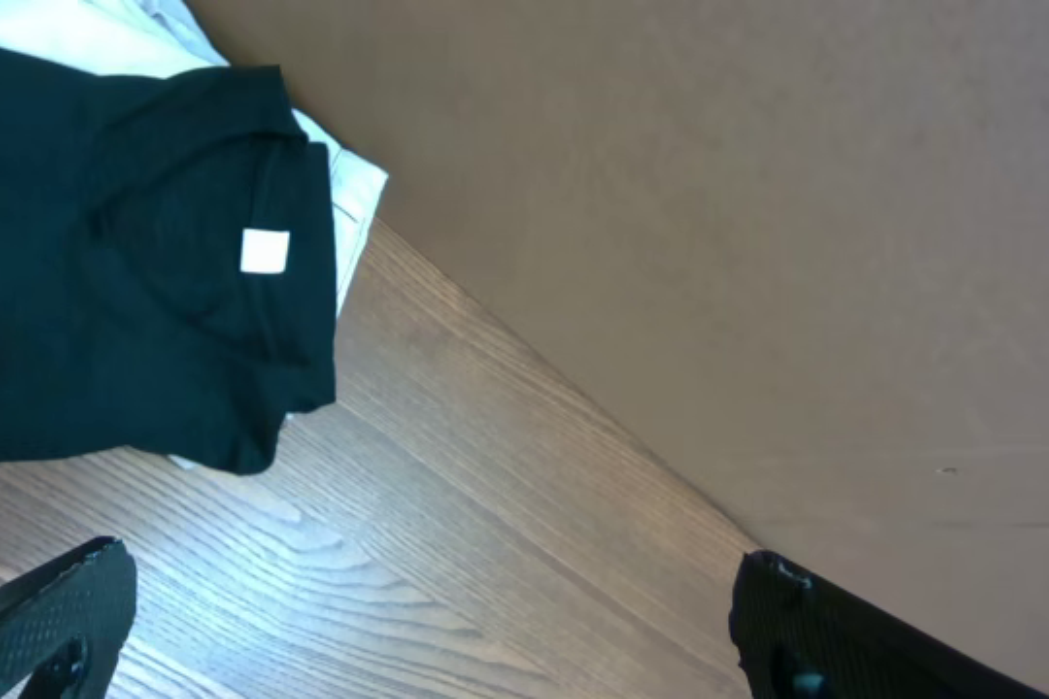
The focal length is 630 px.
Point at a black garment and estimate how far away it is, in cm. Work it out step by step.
Position in the image: (152, 350)
Endpoints: (130, 444), (140, 79)
Size in the image = sqrt((140 - 130)**2 + (444 - 79)**2) = 365 px
True size ~ 21.4 cm
Distance from the camera = focal length * true size / size in the image = 630 * 21.4 / 365 = 36.9 cm
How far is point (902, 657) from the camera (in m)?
0.063
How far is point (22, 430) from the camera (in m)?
0.327
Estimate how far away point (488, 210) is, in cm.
49.0
